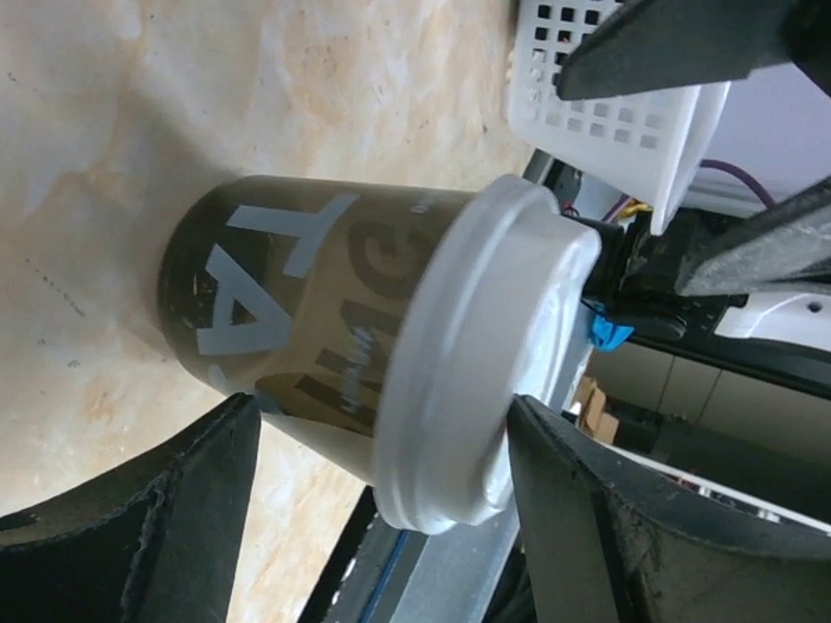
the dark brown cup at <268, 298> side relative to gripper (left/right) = left
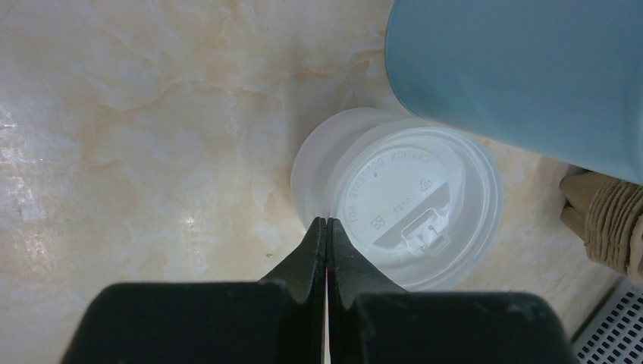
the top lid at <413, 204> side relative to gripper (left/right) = right
